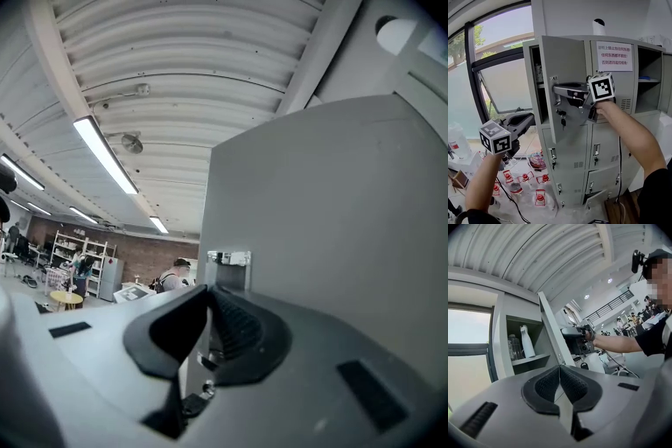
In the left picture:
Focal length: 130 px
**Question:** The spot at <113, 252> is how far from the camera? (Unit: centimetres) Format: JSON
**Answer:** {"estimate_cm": 384.7}

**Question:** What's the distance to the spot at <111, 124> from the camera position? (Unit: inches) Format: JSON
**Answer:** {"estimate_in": 36.1}

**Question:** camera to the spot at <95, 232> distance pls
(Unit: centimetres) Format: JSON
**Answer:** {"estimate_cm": 391.0}

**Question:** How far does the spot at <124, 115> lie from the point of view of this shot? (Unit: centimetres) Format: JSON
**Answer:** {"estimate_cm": 87.1}

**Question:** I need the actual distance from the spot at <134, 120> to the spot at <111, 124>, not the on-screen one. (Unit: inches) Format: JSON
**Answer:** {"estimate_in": 11.9}

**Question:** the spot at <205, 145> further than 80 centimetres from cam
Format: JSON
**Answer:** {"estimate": true}

